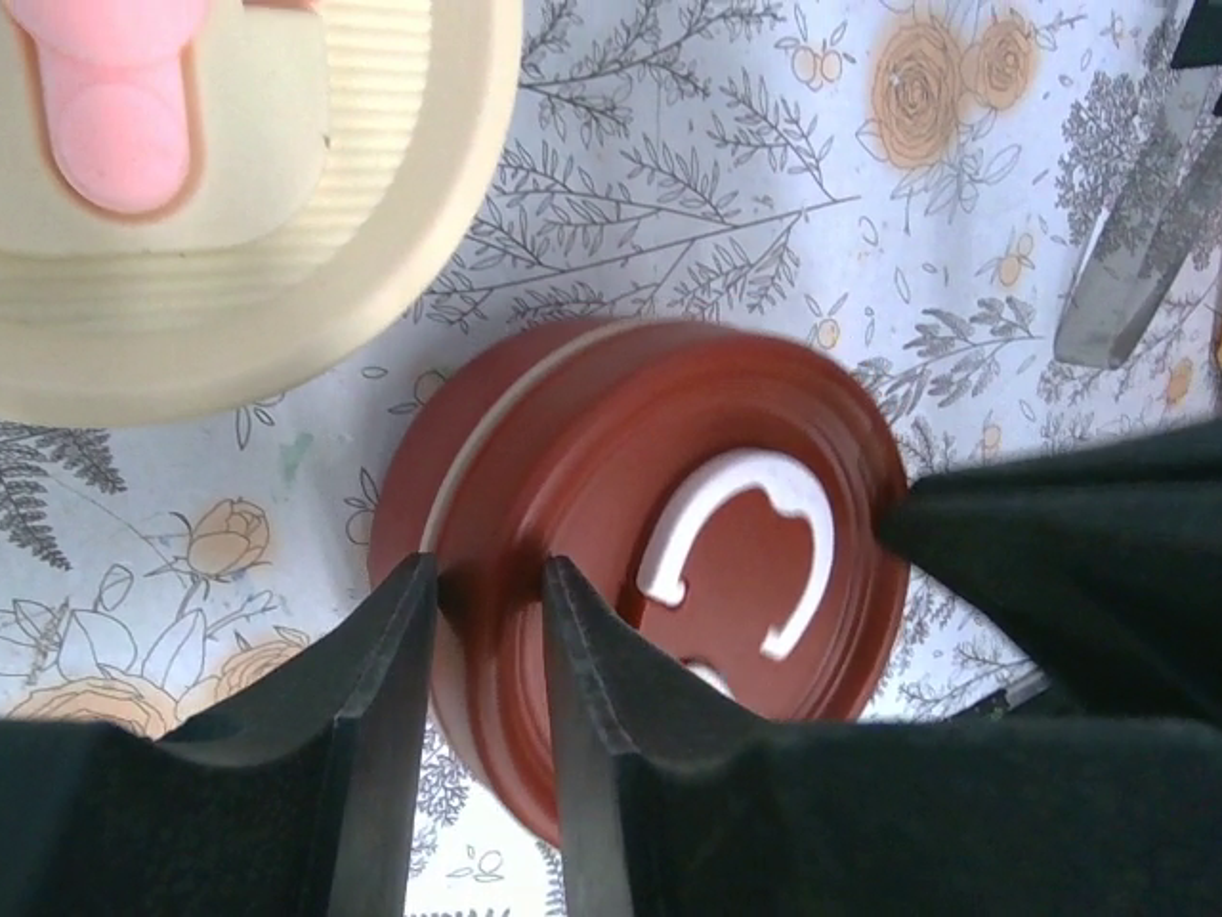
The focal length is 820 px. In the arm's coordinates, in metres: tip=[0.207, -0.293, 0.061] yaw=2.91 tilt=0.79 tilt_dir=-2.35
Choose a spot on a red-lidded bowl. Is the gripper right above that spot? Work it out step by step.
Red-lidded bowl: at (613, 447)
Going straight down, the gripper lands at: (490, 571)
Error right in the picture ≈ 0.019 m
Error up in the picture ≈ 0.022 m
Picture right, in the arm's axes = (cos(yaw), sin(yaw)) = (cos(2.91), sin(2.91)) = (-0.973, 0.230)
Picture up, in the arm's axes = (-sin(yaw), cos(yaw)) = (-0.230, -0.973)
Move = error right × picture right + error up × picture up = 0.019 × (-0.973, 0.230) + 0.022 × (-0.230, -0.973) = (-0.024, -0.017) m
Goal = tip + move = (0.207, -0.293) + (-0.024, -0.017) = (0.183, -0.310) m
Distance to move = √((-0.024)² + (-0.017)²) = 0.029 m
Lined up (within 0.02 m)? 0.029 ≥ 0.02, so no
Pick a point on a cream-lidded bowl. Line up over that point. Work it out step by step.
Cream-lidded bowl: at (146, 333)
Going straight down, the gripper lands at: (490, 571)
Error right in the picture ≈ -0.055 m
Error up in the picture ≈ 0.043 m
Picture right, in the arm's axes = (cos(yaw), sin(yaw)) = (cos(2.91), sin(2.91)) = (-0.973, 0.230)
Picture up, in the arm's axes = (-sin(yaw), cos(yaw)) = (-0.230, -0.973)
Move = error right × picture right + error up × picture up = -0.055 × (-0.973, 0.230) + 0.043 × (-0.230, -0.973) = (0.044, -0.054) m
Goal = tip + move = (0.207, -0.293) + (0.044, -0.054) = (0.251, -0.347) m
Distance to move = √(0.044² + (-0.054)²) = 0.070 m
Lined up before the move (within 0.02 m)? 0.070 ≥ 0.02, so no
